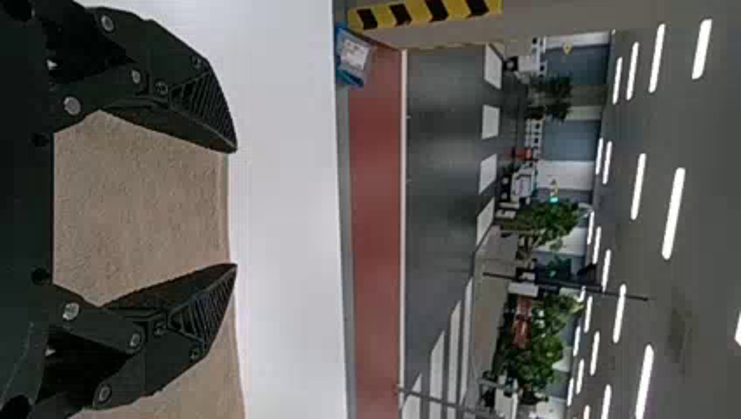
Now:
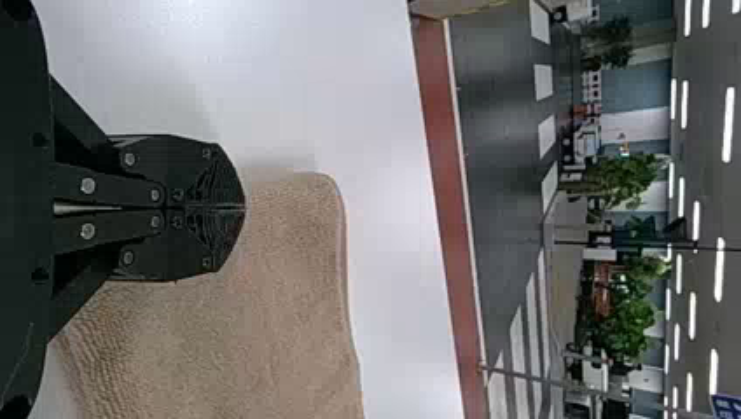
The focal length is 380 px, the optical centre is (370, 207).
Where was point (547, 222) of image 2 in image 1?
[479, 254]
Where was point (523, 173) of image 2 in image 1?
[461, 205]
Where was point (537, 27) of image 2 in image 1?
[490, 71]
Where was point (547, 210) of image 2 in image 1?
[480, 242]
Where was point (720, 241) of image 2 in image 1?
[623, 288]
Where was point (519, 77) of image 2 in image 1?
[468, 115]
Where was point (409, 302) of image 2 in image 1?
[299, 324]
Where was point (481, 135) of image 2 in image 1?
[425, 164]
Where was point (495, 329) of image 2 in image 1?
[417, 351]
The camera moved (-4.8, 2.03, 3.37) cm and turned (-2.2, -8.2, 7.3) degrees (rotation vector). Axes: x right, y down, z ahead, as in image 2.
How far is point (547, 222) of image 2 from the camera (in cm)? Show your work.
Same point in image 1: (479, 254)
Lens distortion: small
Corrected for the turn = (479, 254) rotated by (2.2, 8.2, -7.3) degrees = (545, 223)
Disparity in x = 545 - 547 = -2 px, too small to triangulate
Depth: about 635.5 cm
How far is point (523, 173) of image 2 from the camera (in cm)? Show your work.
Same point in image 1: (461, 205)
Lens distortion: small
Corrected for the turn = (461, 205) rotated by (2.2, 8.2, -7.3) degrees = (519, 174)
Disparity in x = 519 - 523 = -4 px, too small to triangulate
Depth: about 503.9 cm
